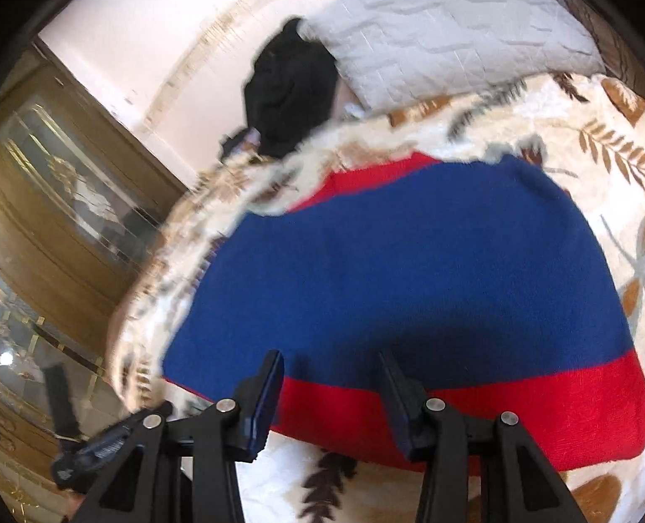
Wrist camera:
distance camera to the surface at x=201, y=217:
64 cm
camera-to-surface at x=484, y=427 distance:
6 cm
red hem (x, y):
x=490, y=413
